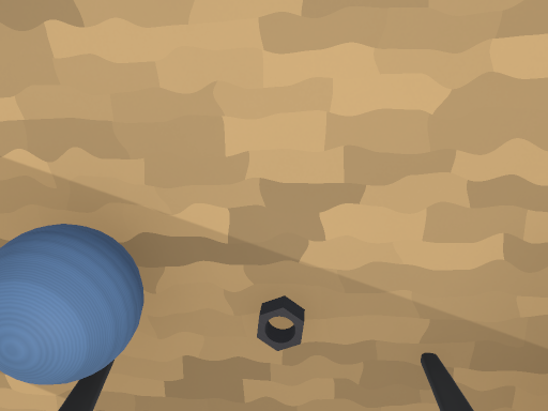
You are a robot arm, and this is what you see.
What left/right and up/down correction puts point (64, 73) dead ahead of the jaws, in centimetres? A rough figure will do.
5 centimeters to the left, 8 centimeters up.

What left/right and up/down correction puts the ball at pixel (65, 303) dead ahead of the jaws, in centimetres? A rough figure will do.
4 centimeters to the left, 4 centimeters up.

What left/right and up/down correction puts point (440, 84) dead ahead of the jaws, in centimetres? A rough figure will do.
4 centimeters to the right, 8 centimeters up.

